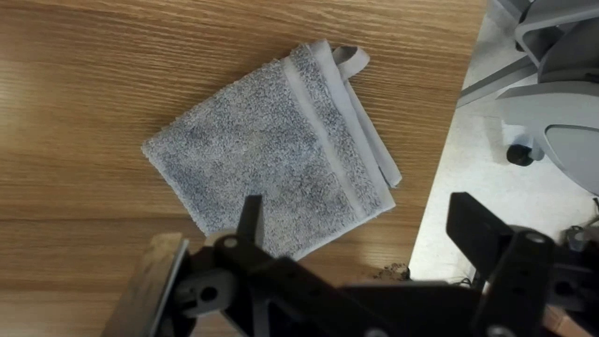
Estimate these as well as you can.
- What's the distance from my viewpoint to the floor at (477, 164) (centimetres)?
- 107.7 cm.
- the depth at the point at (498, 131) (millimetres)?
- 1035 mm.
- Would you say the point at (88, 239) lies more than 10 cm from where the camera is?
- Yes.
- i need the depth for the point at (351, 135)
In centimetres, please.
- 28.5 cm.
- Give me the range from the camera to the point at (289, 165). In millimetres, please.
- 297 mm.
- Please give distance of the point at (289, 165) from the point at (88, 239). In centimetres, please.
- 20.8 cm.
